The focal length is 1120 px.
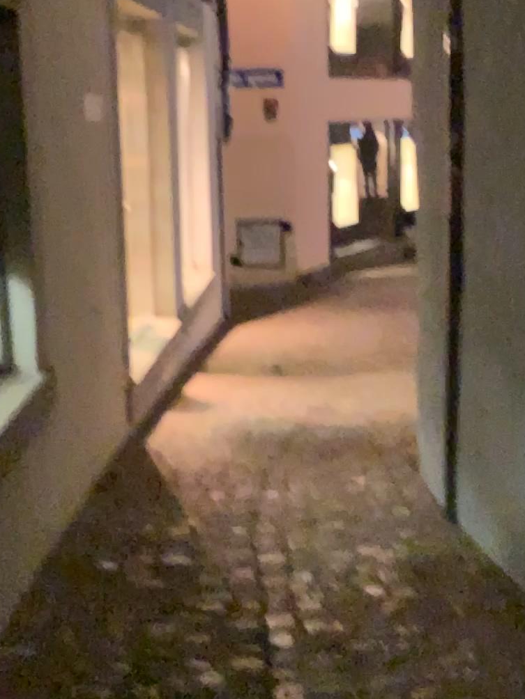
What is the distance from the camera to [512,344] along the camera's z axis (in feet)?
11.3

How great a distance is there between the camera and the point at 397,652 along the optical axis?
315 cm

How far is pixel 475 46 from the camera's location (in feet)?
11.5

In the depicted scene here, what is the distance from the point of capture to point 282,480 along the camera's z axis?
5012mm

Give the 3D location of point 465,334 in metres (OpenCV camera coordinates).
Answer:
(0.73, -0.05, 3.97)

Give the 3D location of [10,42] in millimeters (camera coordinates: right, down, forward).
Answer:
(-776, -949, 3432)

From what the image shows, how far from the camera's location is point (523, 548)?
346 cm

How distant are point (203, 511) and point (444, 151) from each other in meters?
1.73

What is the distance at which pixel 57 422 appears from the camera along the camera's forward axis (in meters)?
3.81

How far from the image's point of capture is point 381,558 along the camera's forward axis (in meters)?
3.93

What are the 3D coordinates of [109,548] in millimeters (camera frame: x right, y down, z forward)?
(-537, 700, 4045)

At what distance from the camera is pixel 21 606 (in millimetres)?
3417

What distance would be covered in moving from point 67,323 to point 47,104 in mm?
758

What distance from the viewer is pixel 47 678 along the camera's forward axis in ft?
9.90
